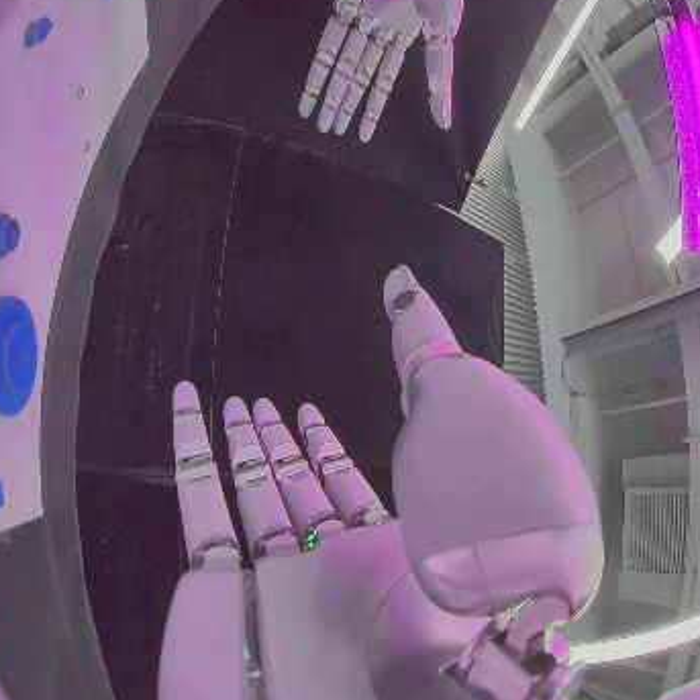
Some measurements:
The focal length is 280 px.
I'd like to know which is nearer the camera: the spot at pixel [509, 82] or the spot at pixel [607, 288].
the spot at pixel [509, 82]
distance from camera to the spot at pixel [484, 76] (cm)? Round it. Don't use digits.
eighty-four centimetres
I'm trying to tell which is farther from the camera, the spot at pixel [223, 192] or the spot at pixel [619, 235].
the spot at pixel [619, 235]
